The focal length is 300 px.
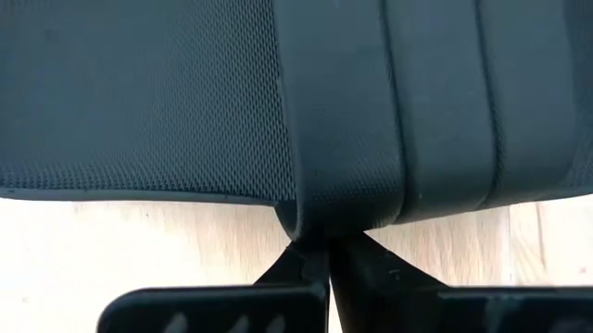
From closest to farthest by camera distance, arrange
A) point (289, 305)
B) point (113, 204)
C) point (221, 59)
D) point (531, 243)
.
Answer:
point (289, 305), point (221, 59), point (531, 243), point (113, 204)

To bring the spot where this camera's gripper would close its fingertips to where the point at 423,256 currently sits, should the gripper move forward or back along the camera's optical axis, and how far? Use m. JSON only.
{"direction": "forward", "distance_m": 0.155}

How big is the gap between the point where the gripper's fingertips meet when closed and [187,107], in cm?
7.5

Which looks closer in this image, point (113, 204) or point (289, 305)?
point (289, 305)

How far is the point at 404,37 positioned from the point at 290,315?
10.2 cm

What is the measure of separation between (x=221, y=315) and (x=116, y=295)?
32.8 cm

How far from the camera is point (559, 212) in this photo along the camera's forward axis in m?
0.253

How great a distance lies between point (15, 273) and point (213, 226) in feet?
0.715

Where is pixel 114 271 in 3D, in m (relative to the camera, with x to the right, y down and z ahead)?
(-0.182, 0.100, 0.293)

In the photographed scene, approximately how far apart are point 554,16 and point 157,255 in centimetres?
32.4

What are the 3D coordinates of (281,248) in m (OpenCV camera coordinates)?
(-0.017, 0.073, 0.278)

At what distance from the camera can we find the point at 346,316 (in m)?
0.079

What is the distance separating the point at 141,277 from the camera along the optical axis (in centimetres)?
29.1

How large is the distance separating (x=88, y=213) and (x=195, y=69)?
9.91 inches

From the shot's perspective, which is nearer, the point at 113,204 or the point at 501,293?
the point at 501,293

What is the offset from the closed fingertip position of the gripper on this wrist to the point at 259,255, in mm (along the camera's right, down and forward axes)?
(-47, 61, 170)

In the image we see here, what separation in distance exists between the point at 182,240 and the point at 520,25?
288 millimetres

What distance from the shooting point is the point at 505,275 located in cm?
25.7

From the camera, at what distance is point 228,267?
11.12 inches

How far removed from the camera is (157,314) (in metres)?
0.035

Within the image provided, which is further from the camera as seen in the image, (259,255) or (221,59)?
(259,255)

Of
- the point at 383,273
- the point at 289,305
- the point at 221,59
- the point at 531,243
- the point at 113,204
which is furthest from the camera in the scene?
the point at 113,204

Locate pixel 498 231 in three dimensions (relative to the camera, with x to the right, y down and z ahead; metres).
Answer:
(0.172, 0.054, 0.258)

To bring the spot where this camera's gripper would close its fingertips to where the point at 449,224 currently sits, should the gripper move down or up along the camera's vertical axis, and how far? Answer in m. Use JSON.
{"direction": "down", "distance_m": 0.029}

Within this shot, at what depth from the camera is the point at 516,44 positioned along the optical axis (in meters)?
0.110

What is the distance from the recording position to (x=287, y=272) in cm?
6.3

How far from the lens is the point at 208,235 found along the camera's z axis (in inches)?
11.16
